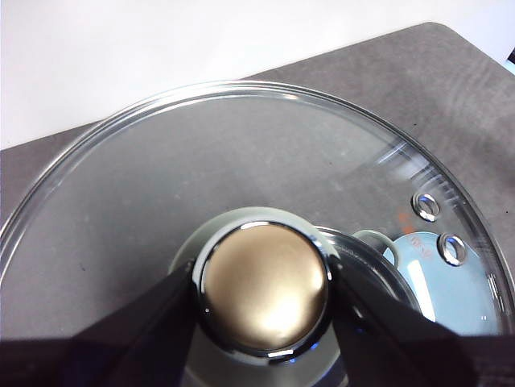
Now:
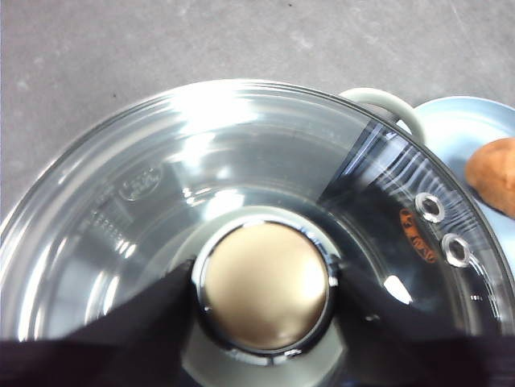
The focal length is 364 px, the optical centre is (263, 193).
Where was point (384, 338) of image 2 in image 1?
on the gripper
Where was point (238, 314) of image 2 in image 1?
moved
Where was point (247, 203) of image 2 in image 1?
hidden
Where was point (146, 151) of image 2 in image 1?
hidden
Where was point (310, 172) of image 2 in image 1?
hidden
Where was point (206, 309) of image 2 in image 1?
moved
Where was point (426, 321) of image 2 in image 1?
on the gripper
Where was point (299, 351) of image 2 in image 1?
moved
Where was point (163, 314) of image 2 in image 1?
on the gripper
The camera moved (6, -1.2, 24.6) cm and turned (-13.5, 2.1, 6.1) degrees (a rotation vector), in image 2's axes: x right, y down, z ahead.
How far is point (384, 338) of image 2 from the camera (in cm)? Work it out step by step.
Same point in image 1: it moves with the camera, so can't triangulate
Depth by eye ≈ 8.8 cm
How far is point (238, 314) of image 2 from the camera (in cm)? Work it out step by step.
Same point in image 1: it moved, so can't triangulate
Depth by eye ≈ 10.4 cm
